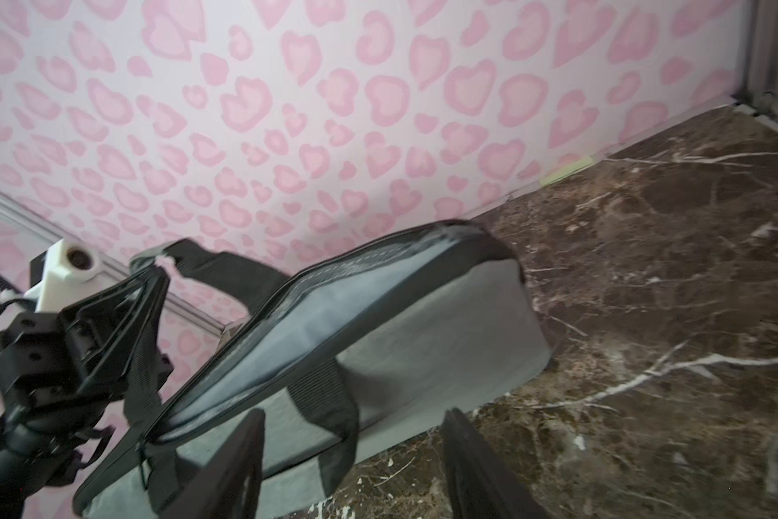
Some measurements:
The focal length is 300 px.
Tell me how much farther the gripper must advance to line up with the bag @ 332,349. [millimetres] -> Approximately 63 millimetres
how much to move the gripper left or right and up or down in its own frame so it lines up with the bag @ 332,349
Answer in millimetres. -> 11 millimetres left, then 30 millimetres down
